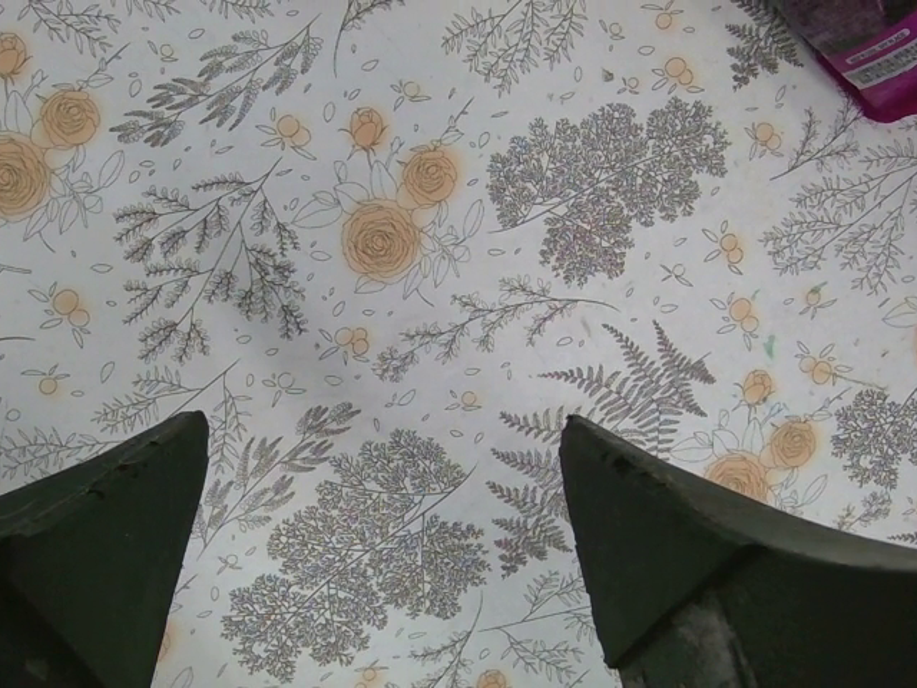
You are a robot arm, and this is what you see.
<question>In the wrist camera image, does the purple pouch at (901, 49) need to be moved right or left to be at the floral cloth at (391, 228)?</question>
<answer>left</answer>
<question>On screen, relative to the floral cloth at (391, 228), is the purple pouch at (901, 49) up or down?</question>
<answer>up</answer>
